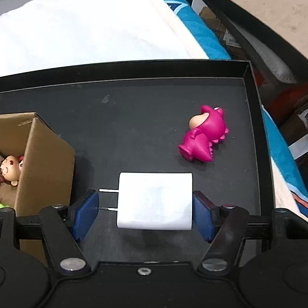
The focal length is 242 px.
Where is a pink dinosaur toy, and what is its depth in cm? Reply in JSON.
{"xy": [201, 137], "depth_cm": 25.4}
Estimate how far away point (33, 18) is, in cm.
43.2
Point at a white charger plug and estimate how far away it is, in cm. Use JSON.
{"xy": [156, 205], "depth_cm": 12.9}
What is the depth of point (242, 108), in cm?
29.6
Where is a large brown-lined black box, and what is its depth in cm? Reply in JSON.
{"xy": [287, 7], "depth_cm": 41.3}
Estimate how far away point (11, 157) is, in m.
0.261
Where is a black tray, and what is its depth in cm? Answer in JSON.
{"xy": [124, 124], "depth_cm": 30.5}
